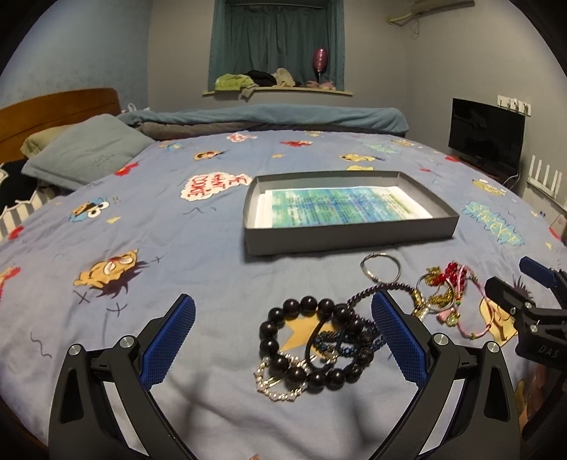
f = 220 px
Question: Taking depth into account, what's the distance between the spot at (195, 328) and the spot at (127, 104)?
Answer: 220.4 centimetres

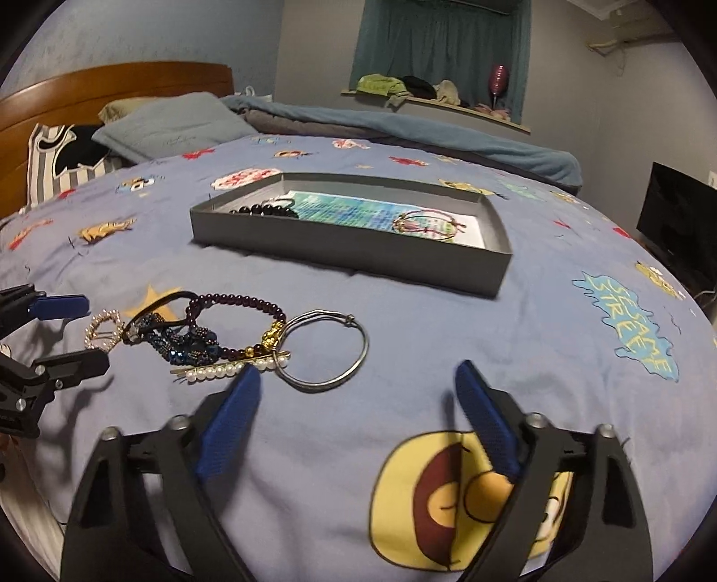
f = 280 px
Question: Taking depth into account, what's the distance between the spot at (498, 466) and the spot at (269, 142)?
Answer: 106.3 centimetres

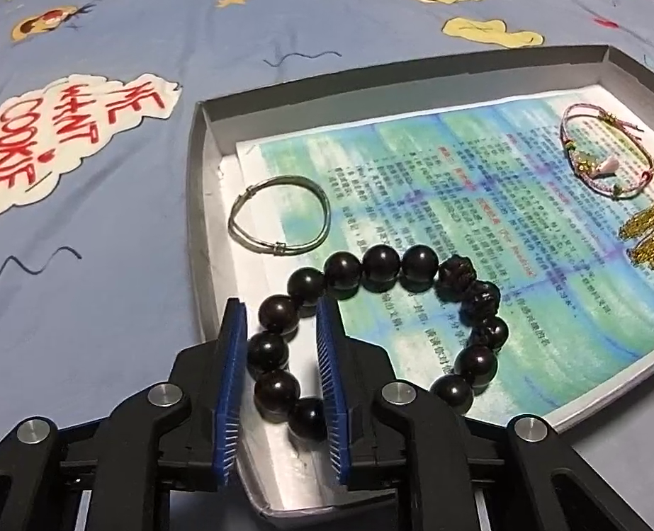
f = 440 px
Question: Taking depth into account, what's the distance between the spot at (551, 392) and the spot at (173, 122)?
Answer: 24.0 centimetres

